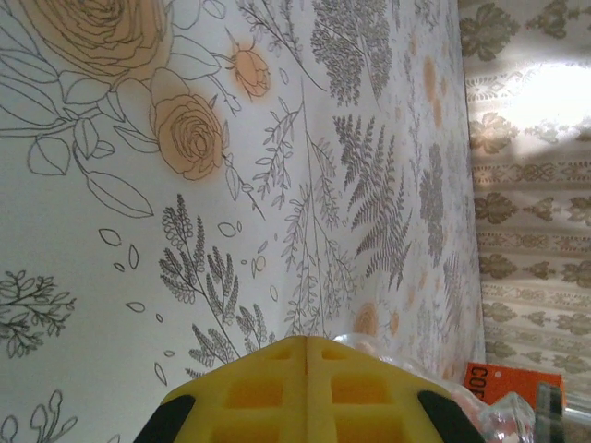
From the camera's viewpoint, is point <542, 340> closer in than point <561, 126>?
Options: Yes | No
No
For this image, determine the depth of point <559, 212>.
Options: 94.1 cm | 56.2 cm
56.2 cm
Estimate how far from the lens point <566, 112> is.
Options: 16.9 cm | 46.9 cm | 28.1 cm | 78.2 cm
46.9 cm
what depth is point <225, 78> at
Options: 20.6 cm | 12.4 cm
12.4 cm
